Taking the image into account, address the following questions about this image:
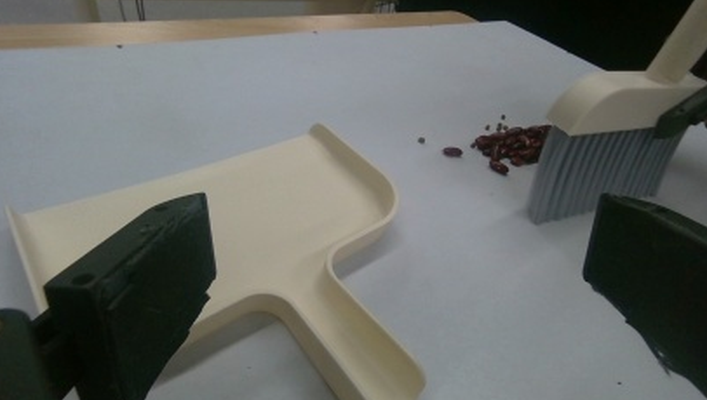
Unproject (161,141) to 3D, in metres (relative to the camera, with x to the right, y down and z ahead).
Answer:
(-0.122, -0.037, 0.241)

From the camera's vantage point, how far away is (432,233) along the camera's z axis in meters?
0.23

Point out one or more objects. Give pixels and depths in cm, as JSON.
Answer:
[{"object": "beans", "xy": [512, 146], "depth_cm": 31.9}]

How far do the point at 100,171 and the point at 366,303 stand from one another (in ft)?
0.54

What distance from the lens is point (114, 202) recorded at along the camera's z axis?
0.20 m

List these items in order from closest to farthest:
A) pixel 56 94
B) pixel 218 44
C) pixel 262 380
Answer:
1. pixel 262 380
2. pixel 56 94
3. pixel 218 44

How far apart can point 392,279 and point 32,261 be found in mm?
159

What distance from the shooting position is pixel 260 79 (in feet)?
1.07

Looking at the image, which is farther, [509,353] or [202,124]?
[202,124]

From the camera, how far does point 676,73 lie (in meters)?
0.23

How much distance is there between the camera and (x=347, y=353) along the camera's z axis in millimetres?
163

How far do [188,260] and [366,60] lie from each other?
1.204 feet

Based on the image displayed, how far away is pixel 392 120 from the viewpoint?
0.32 meters

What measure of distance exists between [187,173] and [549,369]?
219 millimetres

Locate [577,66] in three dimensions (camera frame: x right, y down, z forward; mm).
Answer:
(326, -194, 541)

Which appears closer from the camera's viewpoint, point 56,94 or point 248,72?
point 56,94

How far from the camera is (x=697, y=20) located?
0.21m

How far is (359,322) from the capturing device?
16.8cm
